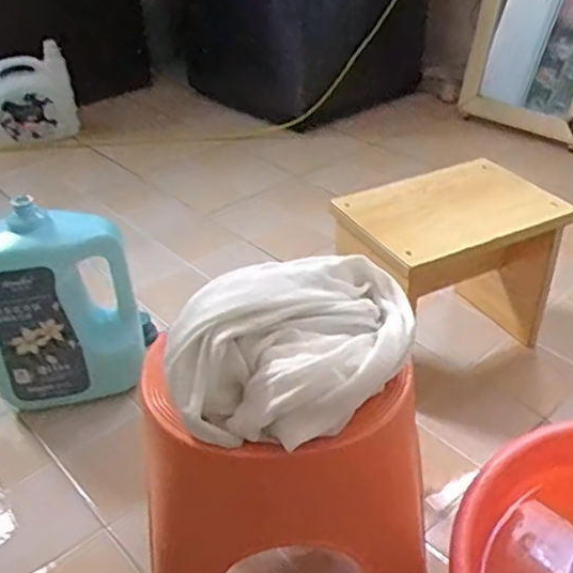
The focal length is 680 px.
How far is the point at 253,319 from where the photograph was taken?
592 mm

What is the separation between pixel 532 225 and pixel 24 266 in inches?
29.96

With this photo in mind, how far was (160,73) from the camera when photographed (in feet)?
6.88

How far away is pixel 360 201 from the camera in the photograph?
1.10 meters

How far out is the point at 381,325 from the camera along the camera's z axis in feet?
2.20

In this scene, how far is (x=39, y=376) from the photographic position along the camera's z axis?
105.2 centimetres

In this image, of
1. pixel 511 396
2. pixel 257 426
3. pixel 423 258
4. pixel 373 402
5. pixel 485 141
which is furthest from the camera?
pixel 485 141

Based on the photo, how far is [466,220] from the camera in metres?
1.04

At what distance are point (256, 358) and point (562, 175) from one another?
56.63 inches

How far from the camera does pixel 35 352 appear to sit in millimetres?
1020

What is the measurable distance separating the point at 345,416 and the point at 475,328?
70.7cm

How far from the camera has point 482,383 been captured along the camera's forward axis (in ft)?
3.85

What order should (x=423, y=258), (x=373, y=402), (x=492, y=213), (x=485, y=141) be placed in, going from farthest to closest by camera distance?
(x=485, y=141)
(x=492, y=213)
(x=423, y=258)
(x=373, y=402)

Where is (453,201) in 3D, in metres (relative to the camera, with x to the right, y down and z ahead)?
(0.272, -0.138, 1.096)

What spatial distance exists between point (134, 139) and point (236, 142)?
1.001ft

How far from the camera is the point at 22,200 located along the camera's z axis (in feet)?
3.19

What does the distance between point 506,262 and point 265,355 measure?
694 mm

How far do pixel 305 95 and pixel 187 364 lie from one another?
155.5cm

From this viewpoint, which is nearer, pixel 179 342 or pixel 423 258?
pixel 179 342

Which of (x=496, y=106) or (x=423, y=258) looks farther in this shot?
(x=496, y=106)

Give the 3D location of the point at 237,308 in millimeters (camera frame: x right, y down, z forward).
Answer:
(-42, 19, 588)

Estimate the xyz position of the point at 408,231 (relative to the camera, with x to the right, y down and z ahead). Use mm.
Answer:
(186, -84, 1023)

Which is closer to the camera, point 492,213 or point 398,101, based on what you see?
point 492,213
